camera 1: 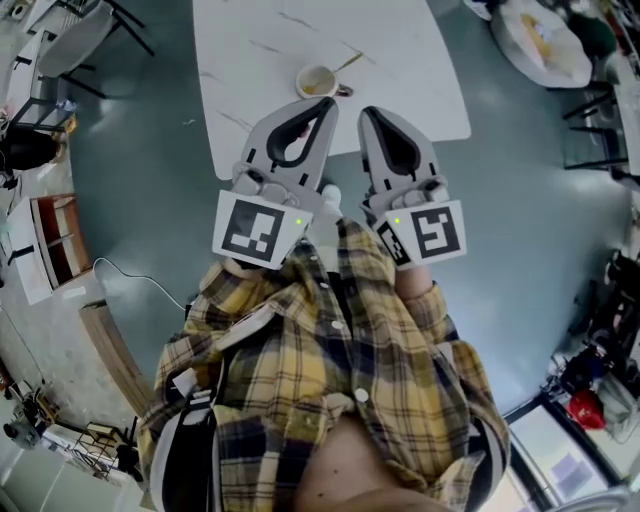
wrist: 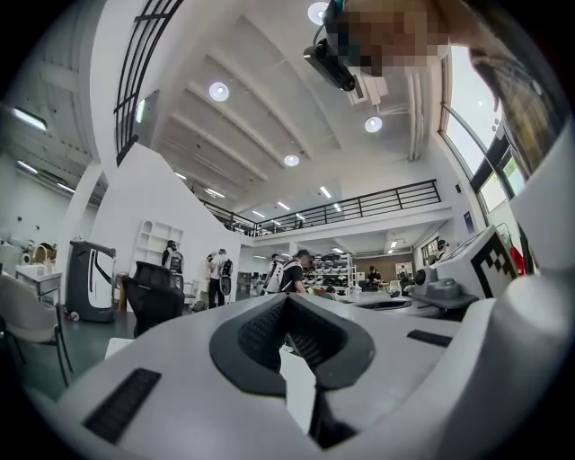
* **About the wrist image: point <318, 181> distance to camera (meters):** 5.06
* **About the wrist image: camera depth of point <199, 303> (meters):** 1.09
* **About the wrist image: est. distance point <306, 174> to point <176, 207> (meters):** 4.72
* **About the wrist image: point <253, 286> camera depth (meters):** 5.65
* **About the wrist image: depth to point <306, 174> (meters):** 5.37
